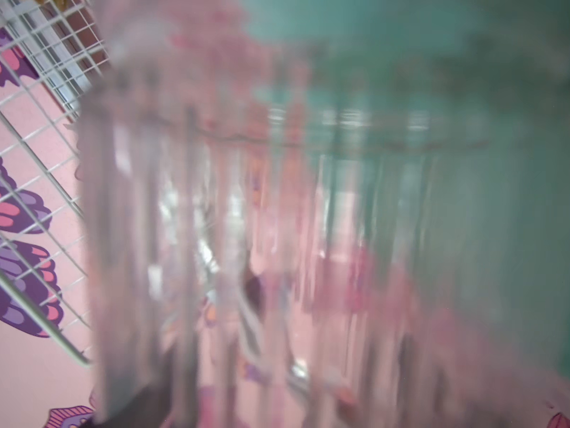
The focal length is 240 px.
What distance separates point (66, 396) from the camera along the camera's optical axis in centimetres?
37.1

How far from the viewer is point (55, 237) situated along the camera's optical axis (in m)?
0.332

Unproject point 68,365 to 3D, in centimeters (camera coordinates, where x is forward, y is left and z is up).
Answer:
(36.3, 31.1, -20.4)

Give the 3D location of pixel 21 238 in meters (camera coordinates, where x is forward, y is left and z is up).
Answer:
(0.326, 0.340, -0.029)

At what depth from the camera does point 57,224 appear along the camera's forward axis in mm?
330

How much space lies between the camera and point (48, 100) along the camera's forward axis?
0.932 feet

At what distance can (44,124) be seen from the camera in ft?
0.966

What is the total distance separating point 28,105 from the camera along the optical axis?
0.286 meters

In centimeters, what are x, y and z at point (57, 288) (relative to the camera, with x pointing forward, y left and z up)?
(34.6, 31.2, -9.6)

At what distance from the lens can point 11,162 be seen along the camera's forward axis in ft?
0.993

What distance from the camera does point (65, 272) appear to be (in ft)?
1.128

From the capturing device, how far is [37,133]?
29.1 centimetres
